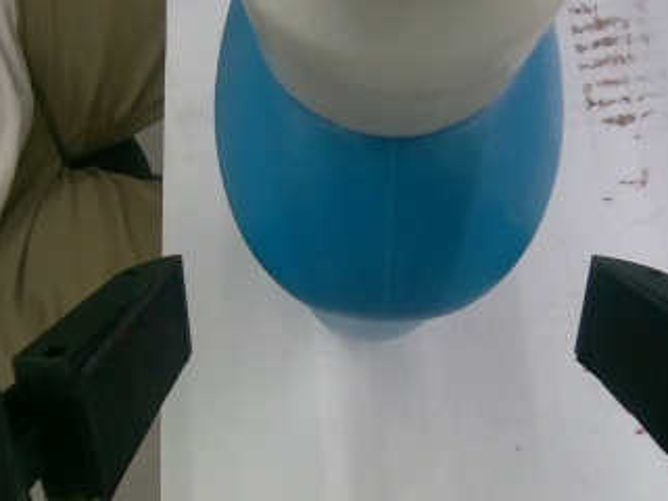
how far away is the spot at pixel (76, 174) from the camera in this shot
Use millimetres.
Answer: around 391 mm
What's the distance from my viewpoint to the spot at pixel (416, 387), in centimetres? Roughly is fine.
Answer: around 21 cm
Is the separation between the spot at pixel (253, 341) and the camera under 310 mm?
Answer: yep
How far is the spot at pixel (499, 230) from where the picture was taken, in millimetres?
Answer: around 60 mm
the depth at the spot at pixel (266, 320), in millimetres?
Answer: around 224 mm
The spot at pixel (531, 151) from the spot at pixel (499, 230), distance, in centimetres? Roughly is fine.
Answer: around 1 cm
